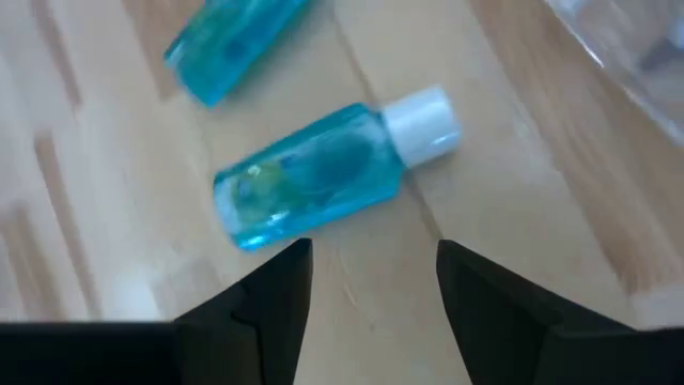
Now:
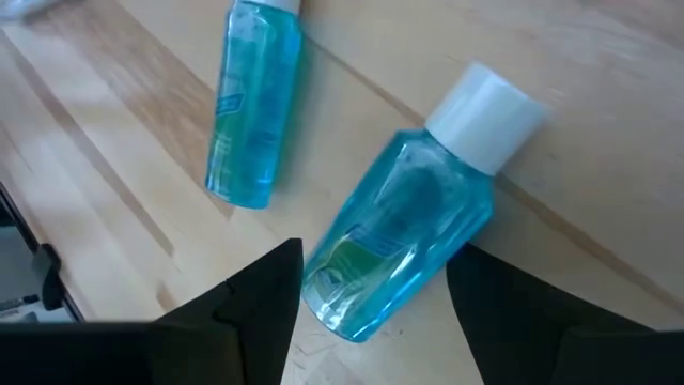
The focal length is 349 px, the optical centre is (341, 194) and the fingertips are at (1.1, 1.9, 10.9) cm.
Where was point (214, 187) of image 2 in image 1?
[173, 62]
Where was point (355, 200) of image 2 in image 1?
[297, 137]
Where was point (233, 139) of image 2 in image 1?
[215, 34]
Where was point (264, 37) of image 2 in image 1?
out of view
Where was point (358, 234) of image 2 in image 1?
[288, 165]
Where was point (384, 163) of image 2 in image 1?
[335, 118]
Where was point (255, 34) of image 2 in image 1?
out of view
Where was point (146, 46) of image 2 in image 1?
out of view
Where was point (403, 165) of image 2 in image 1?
[352, 128]
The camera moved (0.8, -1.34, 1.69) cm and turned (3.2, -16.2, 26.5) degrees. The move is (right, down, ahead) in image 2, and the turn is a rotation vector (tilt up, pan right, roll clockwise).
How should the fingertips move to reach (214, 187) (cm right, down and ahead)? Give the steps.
Match in image 1: (173, 62)
Lens distortion: small
Without the rotation = (173, 62) rotated by (-3.2, 16.2, -26.5) degrees = (250, 153)
Disparity in x = 250 - 214 = 36 px
Pixels from centre = 250 - 341 = -91 px
Depth = (focal length × move right - pixels from centre × move ahead) / disparity = (349 × 0.8 - (-91) × 1.69) / 36 = (279.2 - (-153.79)) / 36 = 432.99 / 36 = 12.0 cm
Right of the camera = (x - centre x) × depth / focal length = (214 - 341) × 12.0 / 349 = -4.4 cm
Down from the camera = (y - centre y) × depth / focal length = (187 - 194) × 12.0 / 349 = -0.2 cm
From the fingertips = (right, down, depth) - fingertips = (-4.4, -0.2, 12.0) - (1.1, 1.9, 10.9) = (-5.5, -2.1, 1.1) cm
Would the fingertips close on that exact spot? no
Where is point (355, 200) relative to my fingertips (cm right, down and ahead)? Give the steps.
Match in image 1: (297, 137)
Lens distortion: small
Without the rotation = (297, 137) rotated by (-3.2, 16.2, -26.5) degrees = (377, 159)
Disparity in y = 159 - 200 = -41 px
Pixels from centre = 159 - 194 = -35 px
Depth = (focal length × move down - pixels from centre × move ahead) / disparity = (349 × (-1.34) - (-35) × 1.69) / (-41) = (-467.66 - (-59.15)) / (-41) = -408.51 / (-41) = 10.0 cm
Right of the camera = (x - centre x) × depth / focal length = (355 - 341) × 10.0 / 349 = 0.4 cm
Down from the camera = (y - centre y) × depth / focal length = (200 - 194) × 10.0 / 349 = 0.2 cm
From the fingertips = (right, down, depth) - fingertips = (0.4, 0.2, 10.0) - (1.1, 1.9, 10.9) = (-0.7, -1.7, -0.9) cm
Would the fingertips close on that exact spot? no
